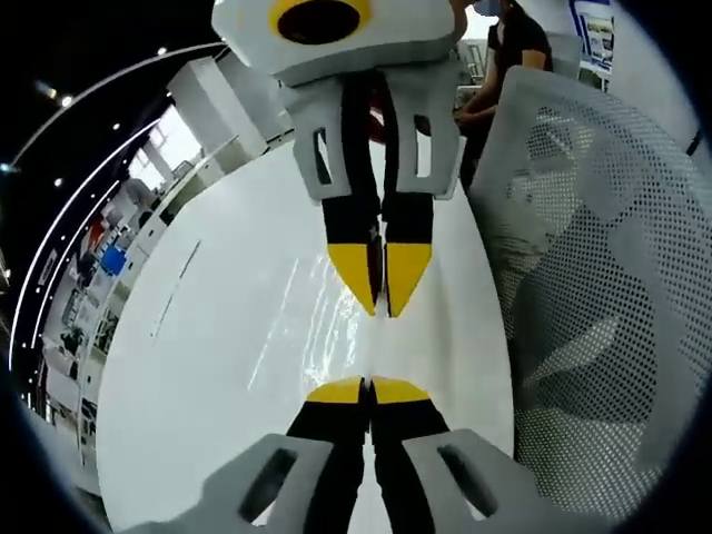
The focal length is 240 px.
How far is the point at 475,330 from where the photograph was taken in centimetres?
16.7

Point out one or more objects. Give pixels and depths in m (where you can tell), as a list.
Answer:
- clear resealable bag (334, 334)
- white tabletop (200, 366): 0.243 m

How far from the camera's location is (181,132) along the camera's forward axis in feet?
10.695

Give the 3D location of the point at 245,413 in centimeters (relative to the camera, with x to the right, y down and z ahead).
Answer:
(-12.1, 14.8, 18.5)

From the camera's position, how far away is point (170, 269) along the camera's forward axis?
0.489 m

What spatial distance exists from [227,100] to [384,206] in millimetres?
4961

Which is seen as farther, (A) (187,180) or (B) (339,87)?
(A) (187,180)

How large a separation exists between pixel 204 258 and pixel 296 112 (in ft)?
1.491

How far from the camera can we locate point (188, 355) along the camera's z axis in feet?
0.870

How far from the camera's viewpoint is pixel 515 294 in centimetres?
17.7

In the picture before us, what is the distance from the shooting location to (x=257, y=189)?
52.6 cm

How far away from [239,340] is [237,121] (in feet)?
15.449

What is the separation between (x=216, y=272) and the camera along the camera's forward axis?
36.3 centimetres

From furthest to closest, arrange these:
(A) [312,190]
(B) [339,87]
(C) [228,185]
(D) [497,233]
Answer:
(C) [228,185] → (D) [497,233] → (A) [312,190] → (B) [339,87]

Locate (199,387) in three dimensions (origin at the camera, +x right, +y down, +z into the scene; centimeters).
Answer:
(-21.3, 15.5, 22.3)

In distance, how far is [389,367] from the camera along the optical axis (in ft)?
0.574

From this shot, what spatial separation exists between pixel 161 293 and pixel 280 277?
43.9cm

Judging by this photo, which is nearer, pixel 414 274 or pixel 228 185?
pixel 414 274
